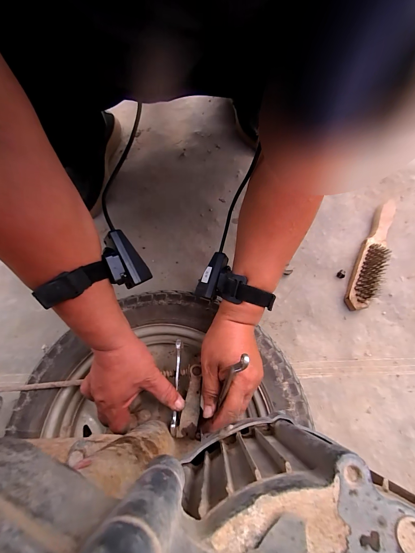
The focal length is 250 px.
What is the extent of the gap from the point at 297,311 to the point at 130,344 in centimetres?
31.0

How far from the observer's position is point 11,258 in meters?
0.221

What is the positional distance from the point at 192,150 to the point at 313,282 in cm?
39.9

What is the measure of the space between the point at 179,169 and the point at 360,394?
0.570m

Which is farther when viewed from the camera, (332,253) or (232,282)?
(332,253)

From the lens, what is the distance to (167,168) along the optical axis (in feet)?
1.863

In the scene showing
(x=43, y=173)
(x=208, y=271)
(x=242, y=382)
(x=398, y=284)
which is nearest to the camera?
(x=43, y=173)

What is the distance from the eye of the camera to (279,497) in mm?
79

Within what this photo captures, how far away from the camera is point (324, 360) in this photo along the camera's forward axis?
1.453 ft

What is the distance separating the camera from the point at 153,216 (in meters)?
0.534

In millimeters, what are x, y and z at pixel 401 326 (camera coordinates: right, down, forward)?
(357, 91, 458)

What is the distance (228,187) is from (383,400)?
497 millimetres

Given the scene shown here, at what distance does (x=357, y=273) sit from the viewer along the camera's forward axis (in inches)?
18.57

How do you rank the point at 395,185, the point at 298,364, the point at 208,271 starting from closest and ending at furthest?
the point at 208,271
the point at 298,364
the point at 395,185

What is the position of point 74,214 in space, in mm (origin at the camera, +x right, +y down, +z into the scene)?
(-128, -59, 238)

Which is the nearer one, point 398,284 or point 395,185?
point 398,284

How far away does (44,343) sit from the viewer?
1.504ft

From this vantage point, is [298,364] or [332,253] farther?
[332,253]

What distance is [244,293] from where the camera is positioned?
0.311 m

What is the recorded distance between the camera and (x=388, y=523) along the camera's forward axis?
0.075m

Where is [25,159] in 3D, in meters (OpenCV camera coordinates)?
(-0.144, -0.092, 0.197)

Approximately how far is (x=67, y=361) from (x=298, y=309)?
0.400 m

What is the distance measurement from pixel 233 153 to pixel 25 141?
0.472m
